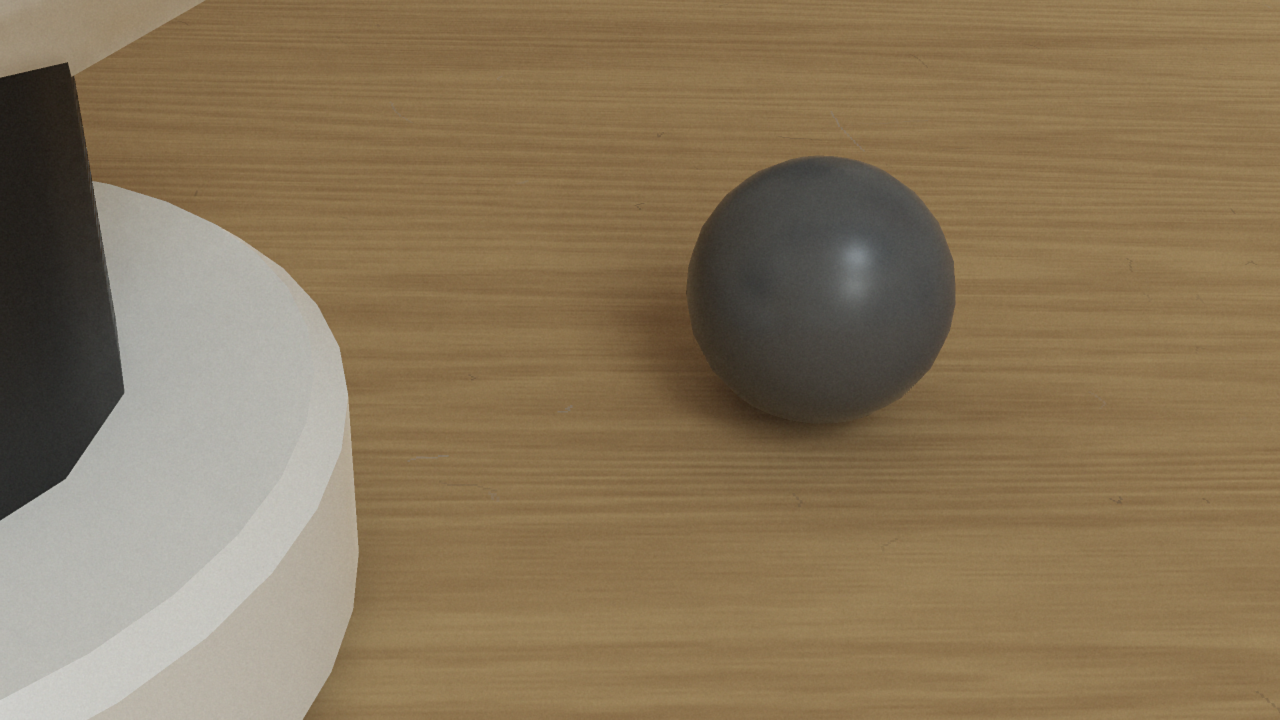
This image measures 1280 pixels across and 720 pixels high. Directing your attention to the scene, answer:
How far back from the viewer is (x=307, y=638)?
17.9cm

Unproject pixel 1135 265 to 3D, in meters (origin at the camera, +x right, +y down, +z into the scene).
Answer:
(0.098, -0.019, 0.295)

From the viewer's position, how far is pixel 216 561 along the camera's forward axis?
160mm

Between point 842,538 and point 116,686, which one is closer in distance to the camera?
point 116,686

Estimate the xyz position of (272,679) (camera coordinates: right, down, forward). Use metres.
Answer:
(-0.042, 0.037, 0.171)

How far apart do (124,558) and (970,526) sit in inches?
4.91

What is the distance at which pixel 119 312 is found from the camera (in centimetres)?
19.8

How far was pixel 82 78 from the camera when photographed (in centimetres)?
33.8

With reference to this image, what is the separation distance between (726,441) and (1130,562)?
64 mm

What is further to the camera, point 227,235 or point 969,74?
point 969,74

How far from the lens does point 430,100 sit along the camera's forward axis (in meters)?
0.339

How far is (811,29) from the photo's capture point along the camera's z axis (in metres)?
0.388

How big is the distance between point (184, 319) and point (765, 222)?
0.084m

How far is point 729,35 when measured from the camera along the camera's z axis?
381mm

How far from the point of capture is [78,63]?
0.162m

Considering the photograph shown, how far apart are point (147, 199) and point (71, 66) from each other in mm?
64

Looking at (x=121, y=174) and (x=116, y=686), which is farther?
(x=121, y=174)
